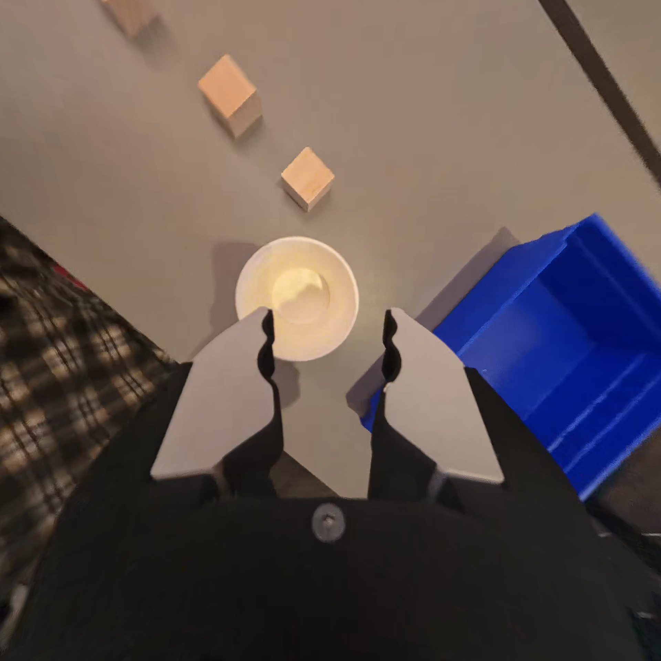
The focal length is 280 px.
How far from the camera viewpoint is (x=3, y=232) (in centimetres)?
40.2

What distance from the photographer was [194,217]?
31.1 cm

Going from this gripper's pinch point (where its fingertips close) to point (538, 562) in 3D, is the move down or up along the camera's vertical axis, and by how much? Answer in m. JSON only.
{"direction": "down", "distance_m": 0.049}

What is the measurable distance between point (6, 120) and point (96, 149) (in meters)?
0.086

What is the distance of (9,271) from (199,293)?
278 mm

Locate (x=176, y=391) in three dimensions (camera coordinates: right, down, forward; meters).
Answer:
(-0.044, 0.018, 0.080)

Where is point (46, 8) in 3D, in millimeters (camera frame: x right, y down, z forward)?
(-275, -312, 269)

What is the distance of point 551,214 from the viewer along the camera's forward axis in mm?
345

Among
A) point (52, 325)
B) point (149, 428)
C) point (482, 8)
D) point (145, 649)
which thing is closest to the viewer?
point (145, 649)

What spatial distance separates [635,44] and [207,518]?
0.590 meters

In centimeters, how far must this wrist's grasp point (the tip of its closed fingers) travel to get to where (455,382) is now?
7.5

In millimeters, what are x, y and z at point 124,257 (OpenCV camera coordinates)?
(-231, -82, 312)

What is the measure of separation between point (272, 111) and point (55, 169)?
0.237 m

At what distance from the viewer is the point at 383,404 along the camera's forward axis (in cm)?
7.8

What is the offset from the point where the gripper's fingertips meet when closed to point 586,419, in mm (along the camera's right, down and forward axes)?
(303, 114, 184)

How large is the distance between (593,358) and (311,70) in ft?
1.607

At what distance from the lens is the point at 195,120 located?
0.296 m

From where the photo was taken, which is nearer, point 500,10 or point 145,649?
point 145,649

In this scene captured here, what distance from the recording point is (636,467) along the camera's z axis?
1308 mm

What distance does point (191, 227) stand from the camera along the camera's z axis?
0.313m

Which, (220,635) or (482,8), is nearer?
(220,635)

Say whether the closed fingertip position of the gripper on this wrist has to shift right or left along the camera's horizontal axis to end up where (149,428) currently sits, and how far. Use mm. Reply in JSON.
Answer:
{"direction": "left", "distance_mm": 45}

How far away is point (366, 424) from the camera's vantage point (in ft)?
0.995

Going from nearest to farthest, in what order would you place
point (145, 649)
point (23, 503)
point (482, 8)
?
1. point (145, 649)
2. point (23, 503)
3. point (482, 8)

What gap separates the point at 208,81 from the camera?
10.17 inches

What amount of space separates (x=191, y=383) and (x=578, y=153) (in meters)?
0.484

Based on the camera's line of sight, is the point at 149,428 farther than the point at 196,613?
Yes
